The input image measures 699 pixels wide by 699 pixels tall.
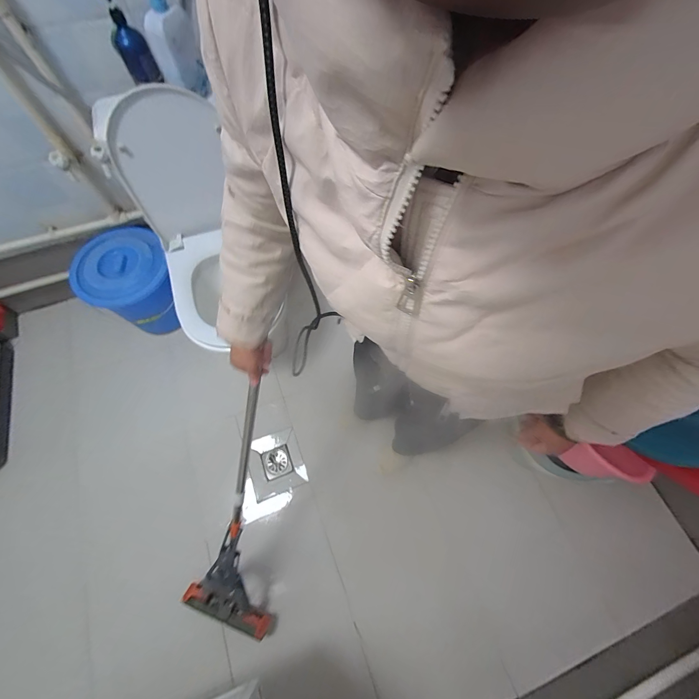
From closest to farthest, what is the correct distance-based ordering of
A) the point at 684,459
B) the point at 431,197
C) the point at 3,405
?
the point at 431,197
the point at 684,459
the point at 3,405

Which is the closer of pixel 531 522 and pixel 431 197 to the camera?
pixel 431 197

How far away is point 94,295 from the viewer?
3.612 feet

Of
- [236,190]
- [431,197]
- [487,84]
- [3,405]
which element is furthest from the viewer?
[3,405]

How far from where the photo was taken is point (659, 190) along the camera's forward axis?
0.128 metres

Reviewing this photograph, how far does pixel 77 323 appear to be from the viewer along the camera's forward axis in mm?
1487

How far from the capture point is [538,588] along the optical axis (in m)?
1.100

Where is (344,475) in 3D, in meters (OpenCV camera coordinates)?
(-0.019, 0.459, 1.204)

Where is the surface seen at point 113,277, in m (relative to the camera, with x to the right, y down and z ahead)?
(-0.808, -0.245, 1.125)

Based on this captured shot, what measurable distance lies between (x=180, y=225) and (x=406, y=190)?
111.0 cm

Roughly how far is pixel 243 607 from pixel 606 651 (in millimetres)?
1050

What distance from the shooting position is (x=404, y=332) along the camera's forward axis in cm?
24.7

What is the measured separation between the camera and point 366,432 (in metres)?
1.243

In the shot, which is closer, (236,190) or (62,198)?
(236,190)

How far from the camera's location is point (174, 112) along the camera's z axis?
88.1 centimetres

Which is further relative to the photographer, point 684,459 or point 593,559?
point 593,559

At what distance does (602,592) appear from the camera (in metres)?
1.075

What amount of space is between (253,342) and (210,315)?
2.117 feet

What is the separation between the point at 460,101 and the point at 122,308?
1.314 m

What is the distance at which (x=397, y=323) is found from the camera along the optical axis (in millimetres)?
245

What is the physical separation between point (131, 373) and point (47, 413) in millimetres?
371

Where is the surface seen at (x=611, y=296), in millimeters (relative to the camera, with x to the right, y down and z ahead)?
(123, -25, 155)

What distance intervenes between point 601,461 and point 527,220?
108.5cm
